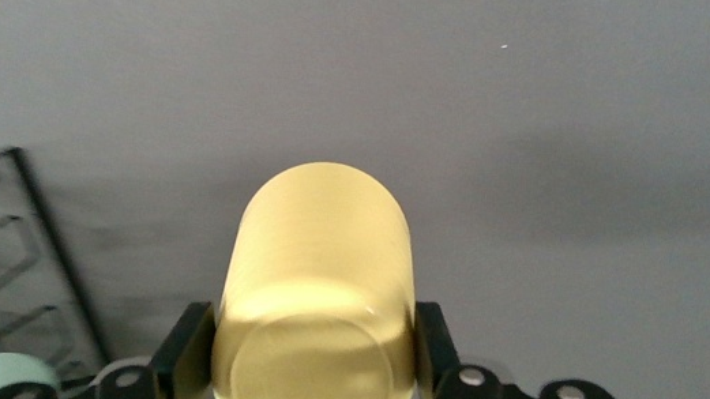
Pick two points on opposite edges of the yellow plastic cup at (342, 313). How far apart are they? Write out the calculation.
True size ≈ 5.4 cm
Opposite edges: (220, 313), (413, 313)
Size in the image = 413 − 220 = 193 px
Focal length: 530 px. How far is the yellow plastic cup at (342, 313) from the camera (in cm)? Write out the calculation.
Depth = focal length × true size / size in the image = 530 × 5.4 / 193 = 14.8 cm
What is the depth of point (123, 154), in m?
0.427
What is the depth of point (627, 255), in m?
0.383
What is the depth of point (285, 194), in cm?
19.4
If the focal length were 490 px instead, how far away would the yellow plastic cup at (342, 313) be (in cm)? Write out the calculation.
Depth = focal length × true size / size in the image = 490 × 5.4 / 193 = 13.7 cm
